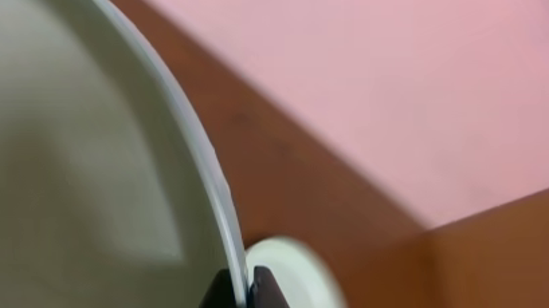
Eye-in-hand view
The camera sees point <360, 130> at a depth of 66.9 cm.
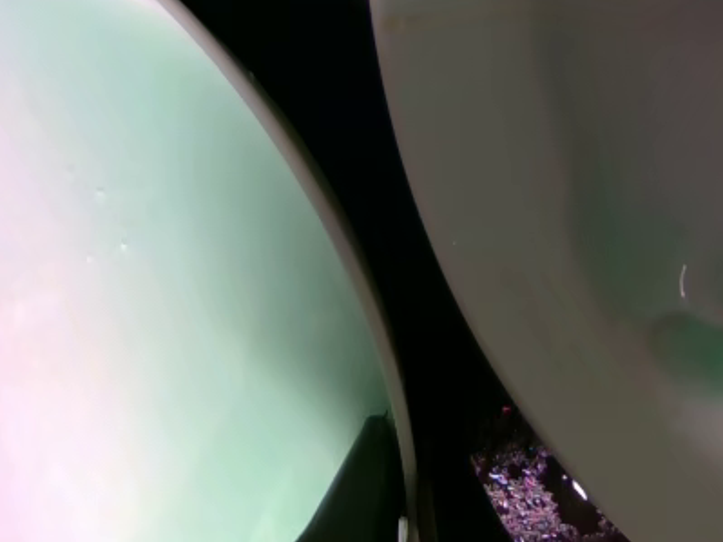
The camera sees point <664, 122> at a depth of 7.2 cm.
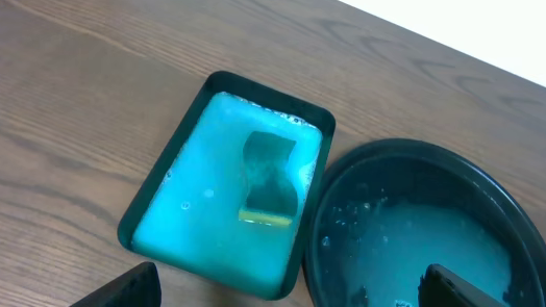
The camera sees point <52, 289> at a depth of 33.5 cm.
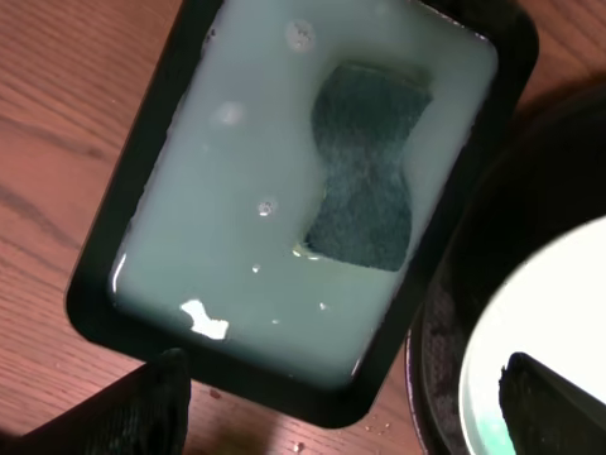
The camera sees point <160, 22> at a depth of 25.5 cm.
